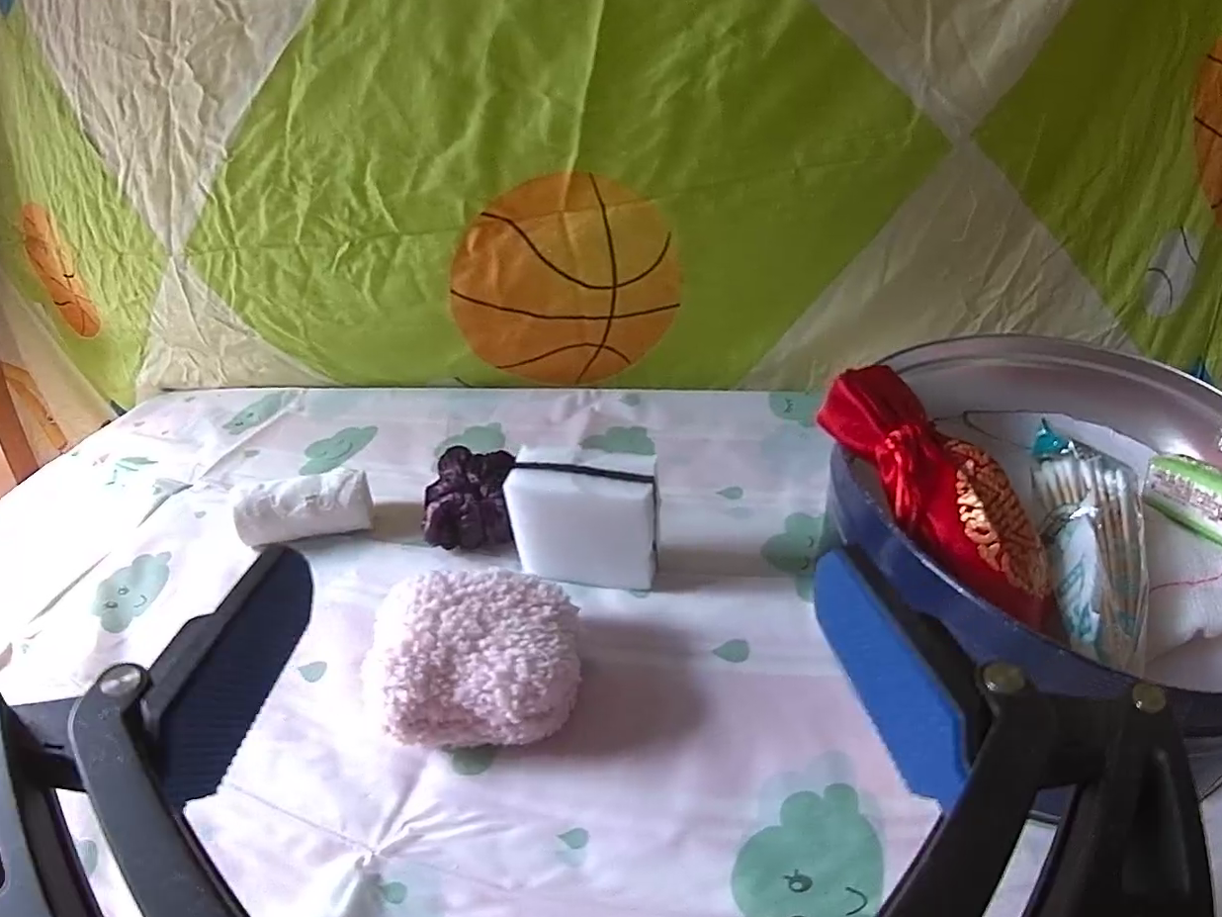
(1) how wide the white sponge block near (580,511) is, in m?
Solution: ~0.06 metres
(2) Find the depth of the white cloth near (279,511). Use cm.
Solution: ~28 centimetres
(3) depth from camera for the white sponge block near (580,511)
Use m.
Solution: ~0.23 metres
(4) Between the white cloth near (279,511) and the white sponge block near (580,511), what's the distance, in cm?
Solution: ~16 centimetres
